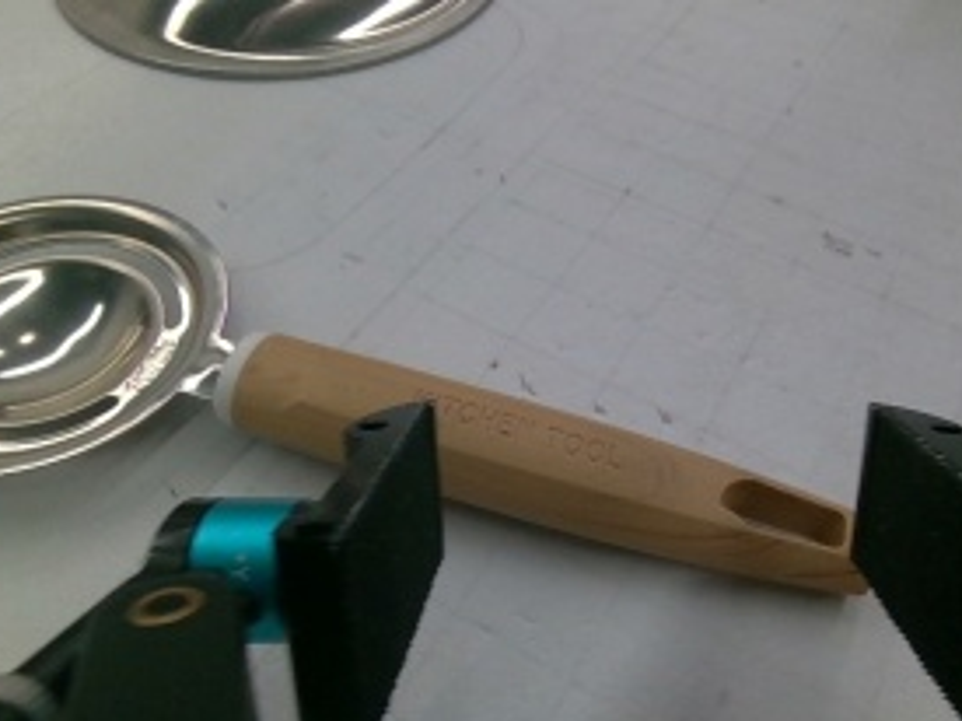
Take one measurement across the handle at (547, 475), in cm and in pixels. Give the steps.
Real size ≈ 2.0 cm
Endpoints: (534, 521), (566, 413)
Apparent size = √((566 − 534)² + (521 − 413)²) = 113 px
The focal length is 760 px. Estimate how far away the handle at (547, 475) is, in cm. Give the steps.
Depth = focal length × real size ÷ apparent size = 760 × 2.0 ÷ 113 = 13.5 cm
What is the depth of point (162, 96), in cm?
21.2
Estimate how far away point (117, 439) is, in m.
0.15
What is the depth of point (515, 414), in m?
0.14
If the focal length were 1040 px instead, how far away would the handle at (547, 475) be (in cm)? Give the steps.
Depth = focal length × real size ÷ apparent size = 1040 × 2.0 ÷ 113 = 18.4 cm
